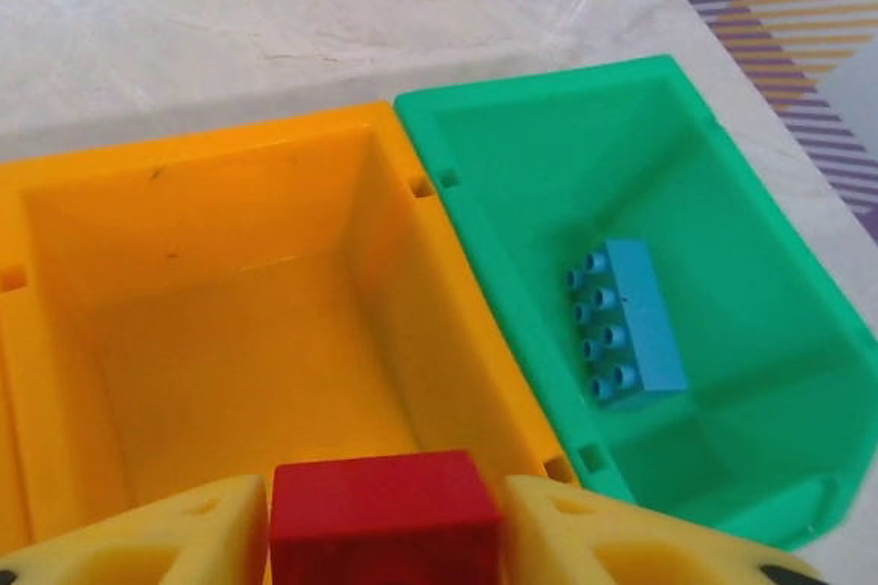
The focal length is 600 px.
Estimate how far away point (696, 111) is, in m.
0.223
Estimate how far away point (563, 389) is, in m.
0.160
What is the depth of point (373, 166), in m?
0.192
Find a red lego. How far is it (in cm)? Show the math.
Position in the image: (383, 542)
Edges: (271, 549), (497, 549)
Span in the image = 497 - 271 = 226 px
True span ~ 3.1 cm
Depth = focal length * true span / span in the image = 600 * 3.1 / 226 = 8.2 cm
